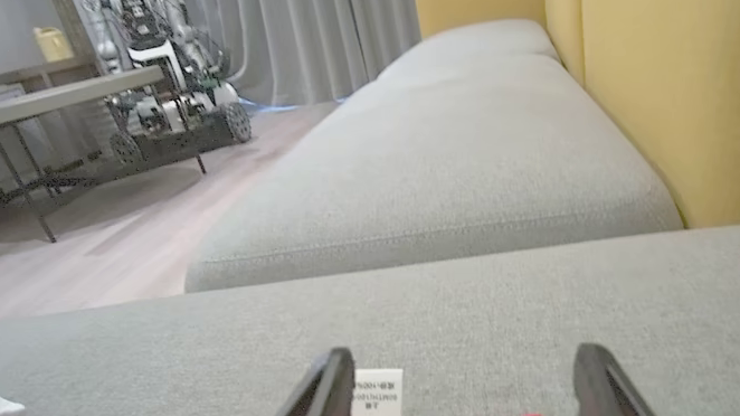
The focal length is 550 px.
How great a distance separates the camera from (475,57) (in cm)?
139.3

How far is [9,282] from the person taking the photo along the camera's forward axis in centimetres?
181.5

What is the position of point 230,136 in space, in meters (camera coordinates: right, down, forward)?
(-0.670, -0.339, 2.913)

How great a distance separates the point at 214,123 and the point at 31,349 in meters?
2.58

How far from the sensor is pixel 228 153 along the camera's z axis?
285.3 centimetres

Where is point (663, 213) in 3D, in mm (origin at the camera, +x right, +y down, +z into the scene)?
(292, 3, 522)

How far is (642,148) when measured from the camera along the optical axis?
0.72 meters

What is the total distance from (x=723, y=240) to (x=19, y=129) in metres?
2.95

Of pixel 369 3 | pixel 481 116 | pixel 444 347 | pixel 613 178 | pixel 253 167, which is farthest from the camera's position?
pixel 369 3

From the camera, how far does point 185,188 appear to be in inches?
93.67

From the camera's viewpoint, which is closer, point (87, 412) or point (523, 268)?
point (87, 412)

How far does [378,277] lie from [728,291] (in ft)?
0.72

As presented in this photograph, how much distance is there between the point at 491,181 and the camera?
585mm

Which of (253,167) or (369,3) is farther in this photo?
(369,3)

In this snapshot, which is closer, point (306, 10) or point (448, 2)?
point (448, 2)

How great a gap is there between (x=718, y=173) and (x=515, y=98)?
0.42 metres

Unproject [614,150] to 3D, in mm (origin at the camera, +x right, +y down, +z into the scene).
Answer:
(286, -69, 629)

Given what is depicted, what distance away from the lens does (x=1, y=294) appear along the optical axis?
173.8cm

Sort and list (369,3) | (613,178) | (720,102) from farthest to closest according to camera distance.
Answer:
(369,3), (613,178), (720,102)

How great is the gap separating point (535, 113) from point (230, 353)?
580 millimetres

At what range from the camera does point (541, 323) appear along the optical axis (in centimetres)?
27.2

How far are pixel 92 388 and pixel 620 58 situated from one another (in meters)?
0.85

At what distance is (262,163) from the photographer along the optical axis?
2479 mm
